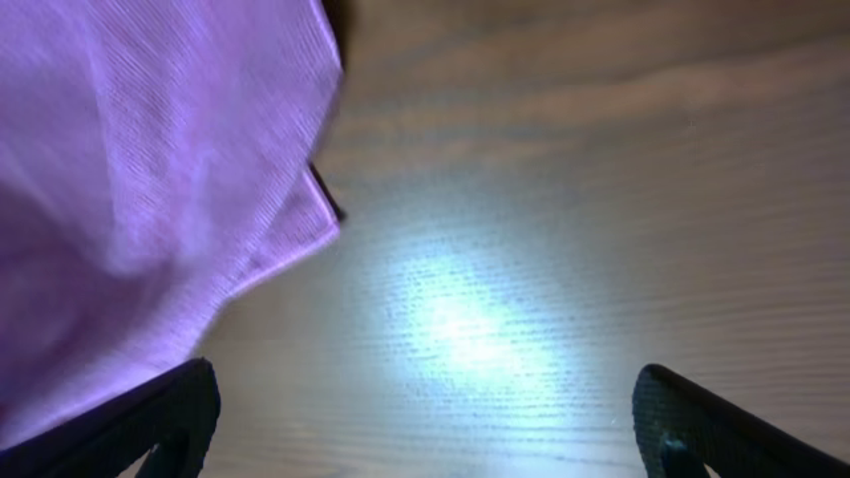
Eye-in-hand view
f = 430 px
1. How distant is the purple cloth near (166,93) from the gripper fingertips?
It measures 21.1 cm.
